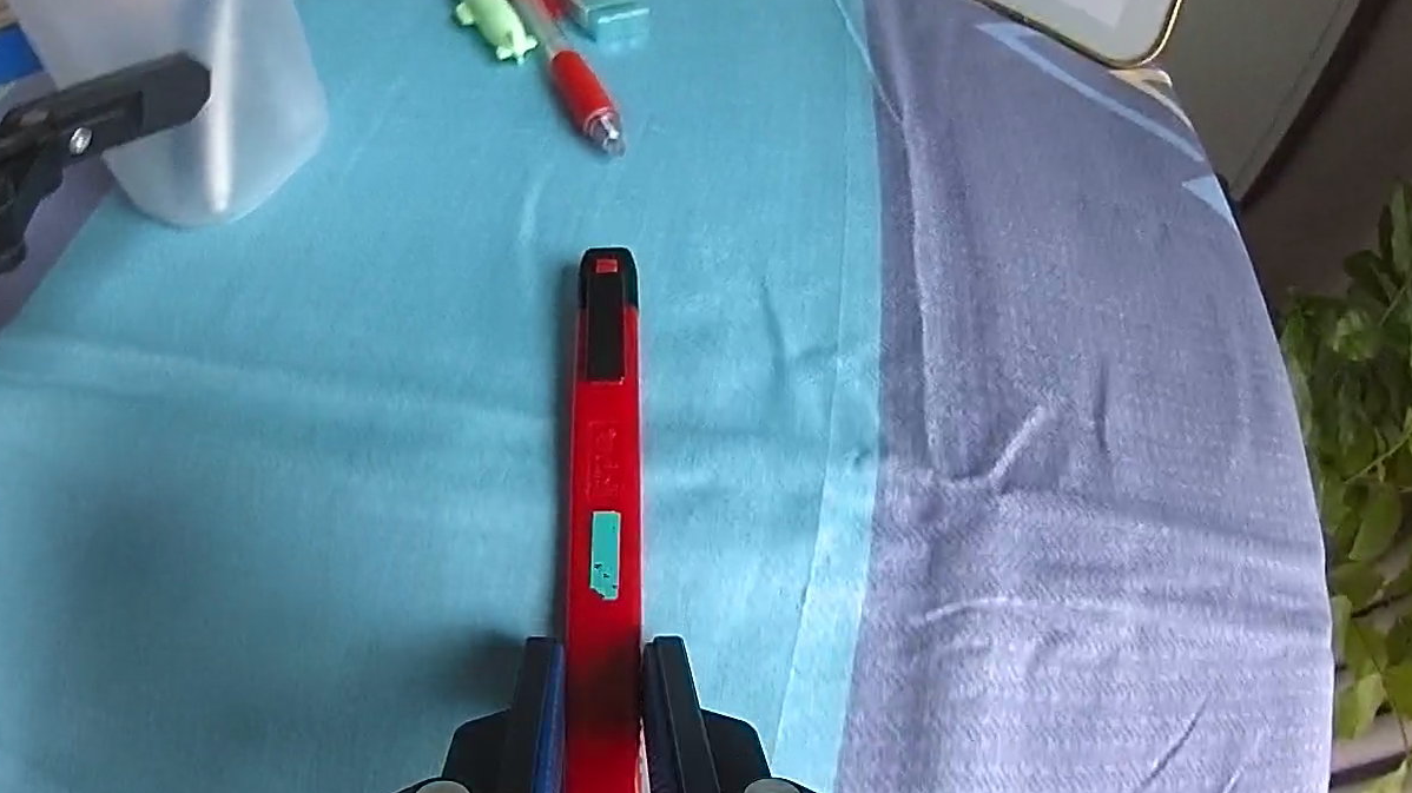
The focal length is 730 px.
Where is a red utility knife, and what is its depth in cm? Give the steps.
Position in the image: (608, 468)
Opposite edges: (564, 545), (642, 545)
Size in pixels = 642 − 564 = 78 px
True size ≈ 1.4 cm
Distance = focal length × true size ÷ size in pixels = 730 × 1.4 ÷ 78 = 13.1 cm
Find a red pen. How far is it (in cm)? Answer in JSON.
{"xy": [573, 73], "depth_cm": 19.4}
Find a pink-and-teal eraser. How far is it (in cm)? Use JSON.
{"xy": [602, 2], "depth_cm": 21.2}
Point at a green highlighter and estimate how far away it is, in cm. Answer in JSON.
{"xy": [493, 11], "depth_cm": 21.1}
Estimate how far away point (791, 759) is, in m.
0.118
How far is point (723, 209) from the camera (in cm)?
17.7
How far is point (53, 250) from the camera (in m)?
0.187
